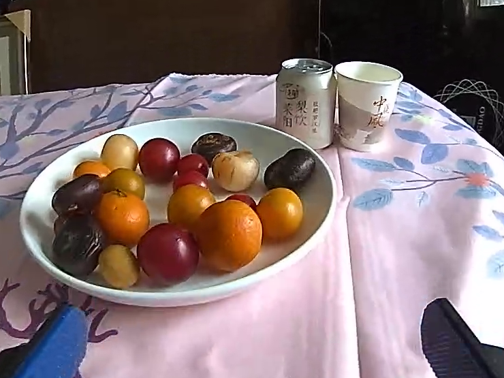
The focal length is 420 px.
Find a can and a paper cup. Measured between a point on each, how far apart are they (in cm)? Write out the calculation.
Can: at (304, 83), depth ≈ 40.9 cm
Paper cup: at (364, 86), depth ≈ 39.8 cm
Difference in the image plane ≈ 5.9 cm
Depth difference = 40.9 − 39.8 = 1.1 cm
Total distance = √(difference in the image plane² + depth difference²) = √(5.9² + 1.1²) = 6.0 cm
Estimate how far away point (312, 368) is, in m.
0.223
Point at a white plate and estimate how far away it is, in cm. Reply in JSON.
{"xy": [270, 144], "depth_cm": 40.8}
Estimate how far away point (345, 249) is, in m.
0.312
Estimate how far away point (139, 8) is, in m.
1.089
